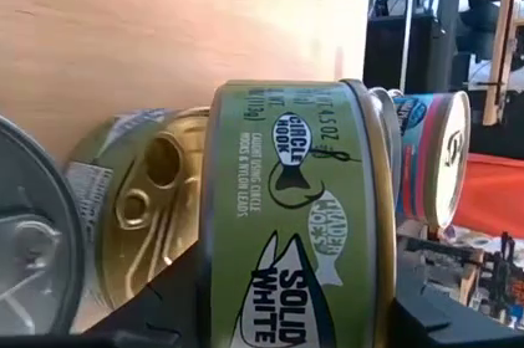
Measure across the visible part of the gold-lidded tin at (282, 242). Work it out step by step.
Real size ≈ 3.7 cm
Edge pixels: (201, 242), (393, 242)
Size in the image = 393 − 201 = 192 px
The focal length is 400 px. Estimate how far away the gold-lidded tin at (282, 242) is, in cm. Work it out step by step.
Depth = focal length × real size ÷ size in the image = 400 × 3.7 ÷ 192 = 7.7 cm
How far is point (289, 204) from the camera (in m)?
0.079
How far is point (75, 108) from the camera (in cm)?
14.3
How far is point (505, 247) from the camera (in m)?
3.360
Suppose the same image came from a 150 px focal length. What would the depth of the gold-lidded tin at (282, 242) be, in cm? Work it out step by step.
Depth = focal length × real size ÷ size in the image = 150 × 3.7 ÷ 192 = 2.9 cm
